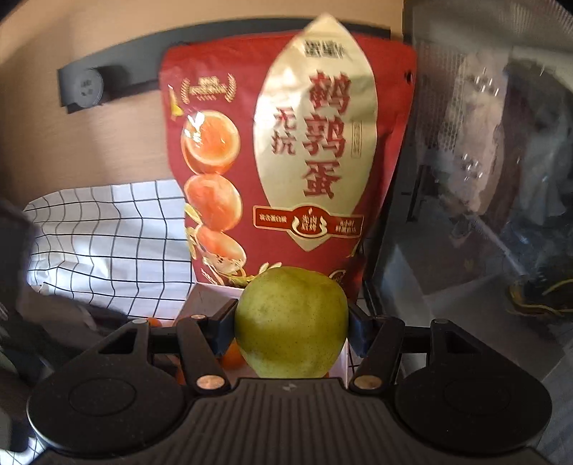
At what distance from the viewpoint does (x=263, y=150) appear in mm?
252

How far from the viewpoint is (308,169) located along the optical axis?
10.01 inches

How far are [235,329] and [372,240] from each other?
25.3 centimetres

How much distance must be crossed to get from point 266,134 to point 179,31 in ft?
0.66

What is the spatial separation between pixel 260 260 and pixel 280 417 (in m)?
0.27

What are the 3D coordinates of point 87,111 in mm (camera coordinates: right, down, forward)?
(-322, -208, 301)

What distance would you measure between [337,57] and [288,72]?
4.9 cm

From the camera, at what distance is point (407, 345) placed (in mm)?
79

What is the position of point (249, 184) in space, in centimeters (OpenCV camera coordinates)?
(-4.1, -5.8, 27.2)

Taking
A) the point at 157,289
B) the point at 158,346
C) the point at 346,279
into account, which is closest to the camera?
the point at 158,346

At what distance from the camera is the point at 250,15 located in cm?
23.7

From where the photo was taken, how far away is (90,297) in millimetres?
374

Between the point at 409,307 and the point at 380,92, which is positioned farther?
the point at 409,307

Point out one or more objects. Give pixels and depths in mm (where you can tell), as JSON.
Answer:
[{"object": "tall red snack bag", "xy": [287, 161], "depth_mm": 253}, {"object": "box", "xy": [206, 297], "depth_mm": 335}, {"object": "dark glass-fronted case", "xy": [484, 179]}, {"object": "green pear", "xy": [291, 322], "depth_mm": 101}]

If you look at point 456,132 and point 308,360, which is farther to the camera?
point 456,132

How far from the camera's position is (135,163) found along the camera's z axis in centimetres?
36.1

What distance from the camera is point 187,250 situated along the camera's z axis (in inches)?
16.69

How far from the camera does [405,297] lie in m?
0.28
